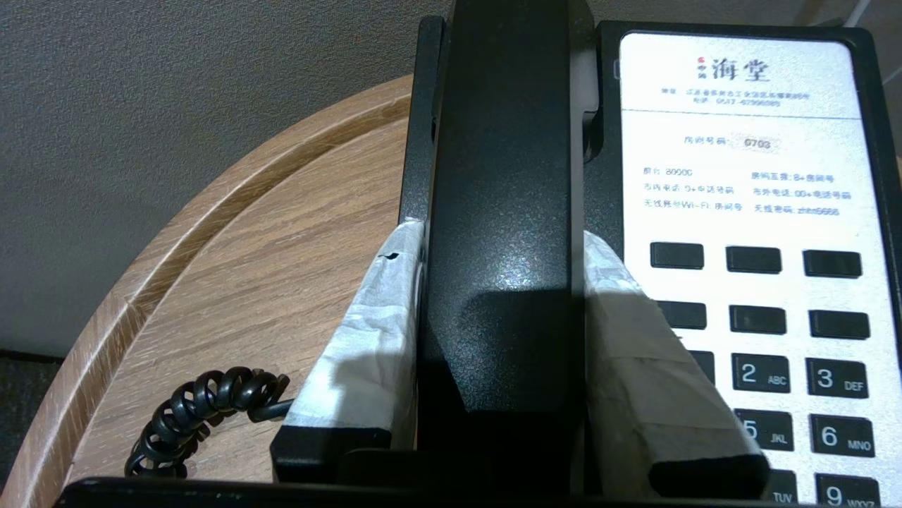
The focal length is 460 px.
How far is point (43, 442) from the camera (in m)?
0.166
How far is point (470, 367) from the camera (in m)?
0.090
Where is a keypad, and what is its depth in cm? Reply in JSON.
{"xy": [841, 432], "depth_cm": 13.6}
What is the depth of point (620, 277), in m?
0.093
